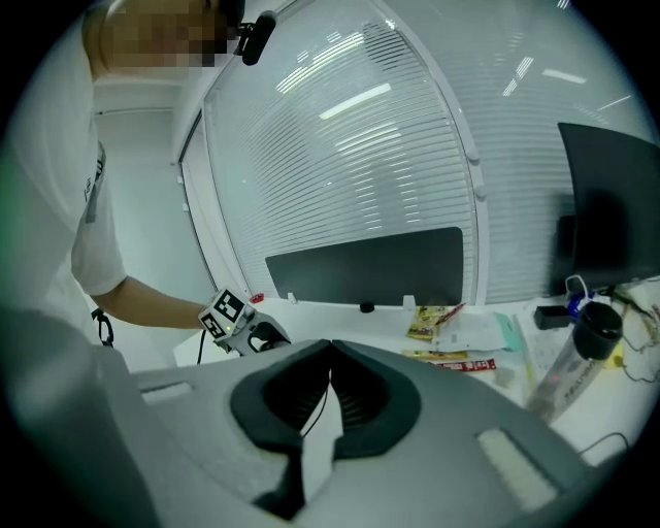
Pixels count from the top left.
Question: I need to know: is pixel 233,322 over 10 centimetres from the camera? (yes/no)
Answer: Yes.

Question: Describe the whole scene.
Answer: A wide-angle view looks past a grey gripper with black jaws towards a white desk in front of glass with horizontal blinds. On the left, a person in a white top holds a grey device bearing black-and-white markers. On the right, the desk holds packets, a bottle with a dark lid, cables and a dark monitor.

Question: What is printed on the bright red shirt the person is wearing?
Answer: The shirt is white, not red.

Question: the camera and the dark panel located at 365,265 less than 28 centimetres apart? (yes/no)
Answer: No.

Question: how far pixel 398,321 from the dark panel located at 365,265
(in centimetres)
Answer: 20.7 centimetres.

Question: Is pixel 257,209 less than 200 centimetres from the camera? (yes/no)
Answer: Yes.

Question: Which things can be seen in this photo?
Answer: A person holding a grey device with black-and-white square markers, a gripper, a dark panel, a monitor, a bottle with a black lid, colourful packets, cables and window blinds are in view.

